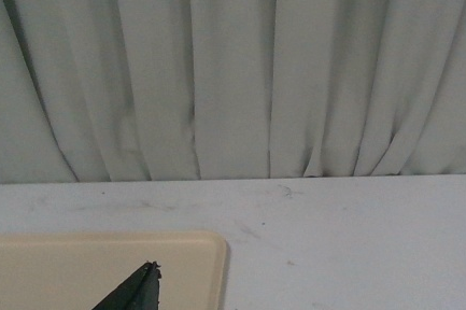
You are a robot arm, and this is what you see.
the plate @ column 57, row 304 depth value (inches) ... 17
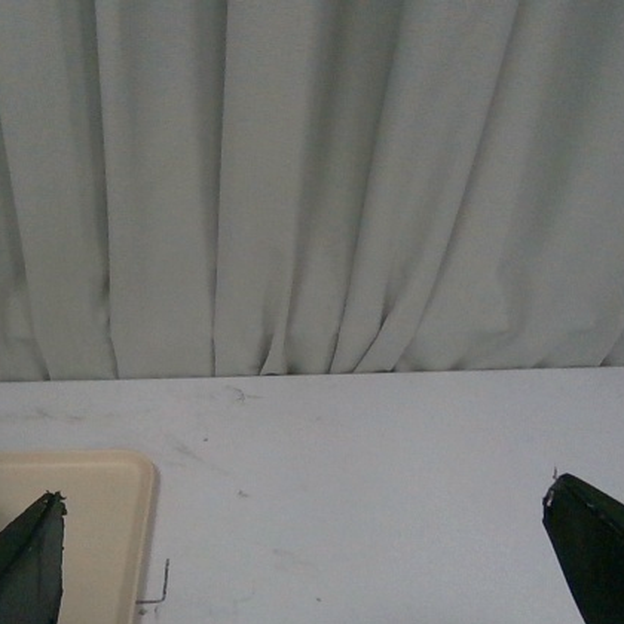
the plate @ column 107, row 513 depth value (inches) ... 18
